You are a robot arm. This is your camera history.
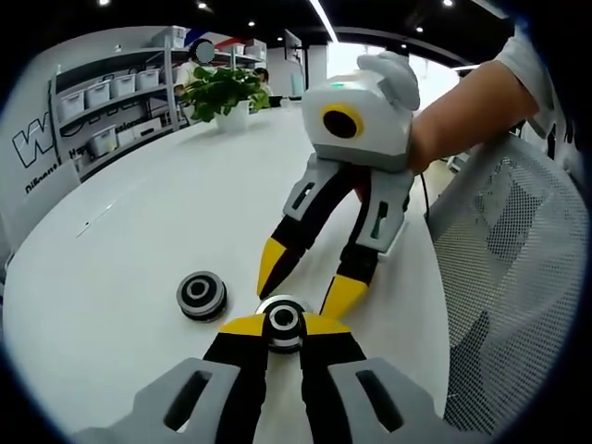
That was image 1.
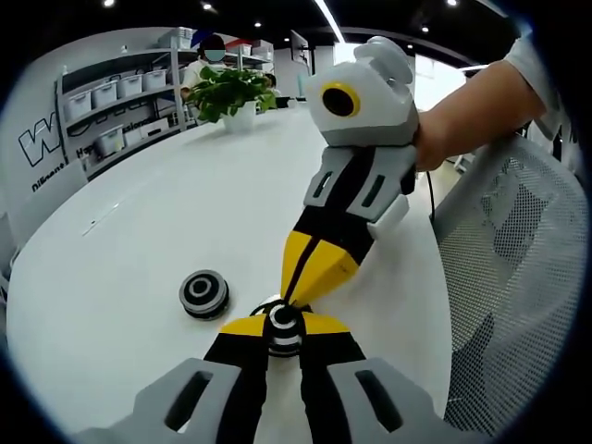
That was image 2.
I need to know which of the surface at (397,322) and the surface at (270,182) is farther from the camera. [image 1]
That would be the surface at (270,182).
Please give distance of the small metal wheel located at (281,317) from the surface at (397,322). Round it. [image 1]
Best guess: 4 inches.
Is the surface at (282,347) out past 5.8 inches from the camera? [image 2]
No.
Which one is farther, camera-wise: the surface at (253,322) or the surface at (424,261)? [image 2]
The surface at (424,261) is the more distant one.
